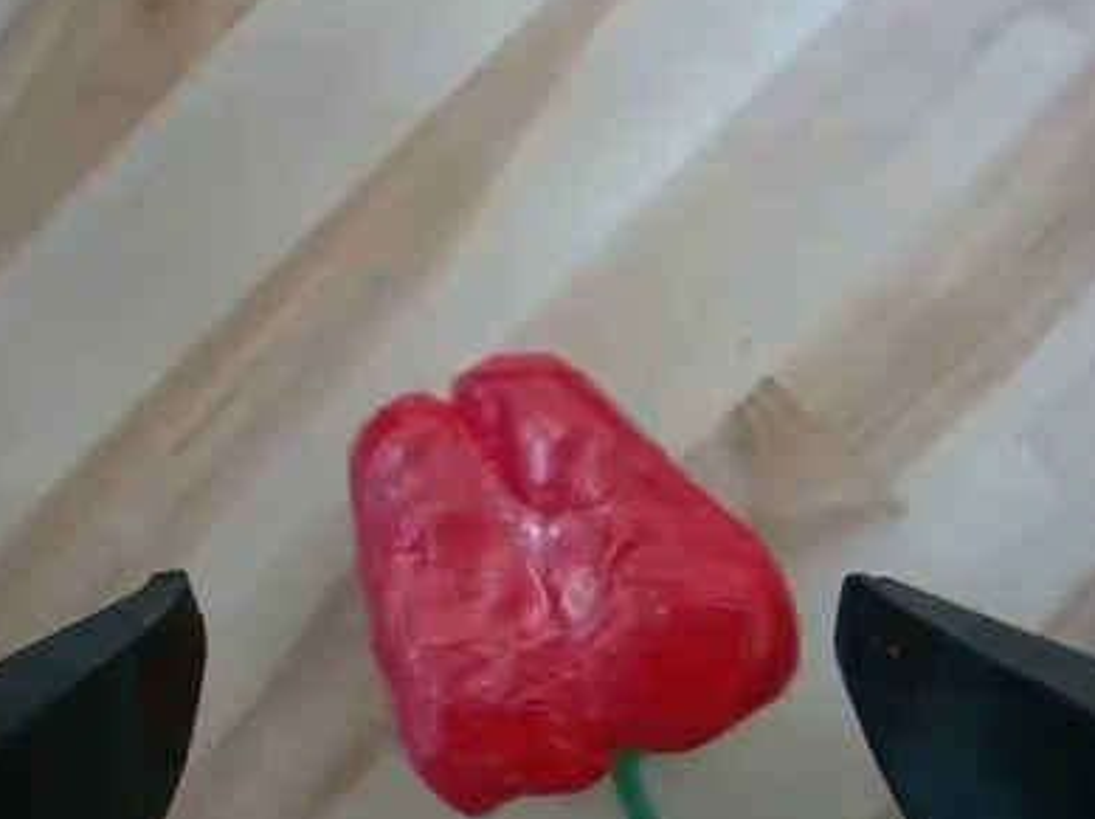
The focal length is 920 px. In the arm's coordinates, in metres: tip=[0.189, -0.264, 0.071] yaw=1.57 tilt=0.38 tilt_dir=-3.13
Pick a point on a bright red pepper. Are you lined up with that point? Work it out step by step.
Bright red pepper: at (564, 614)
Going straight down, the gripper lands at: (516, 594)
Offset right in the image ≈ 0.007 m
Offset up in the image ≈ -0.003 m
Image right, in the arm's axes = (cos(yaw), sin(yaw)) = (cos(1.57), sin(1.57)) = (0.001, 1.000)
Image up, in the arm's axes = (-sin(yaw), cos(yaw)) = (-1.000, 0.001)
Move = offset right × image right + offset up × image up = 0.007 × (0.001, 1.000) + (-0.003) × (-1.000, 0.001) = (0.003, 0.007) m
Target = tip + move = (0.189, -0.264) + (0.003, 0.007) = (0.192, -0.257) m
Length of the move = √(0.003² + 0.007²) = 0.008 m
Lined up (within 0.02 m)? 0.008 < 0.02, so yes
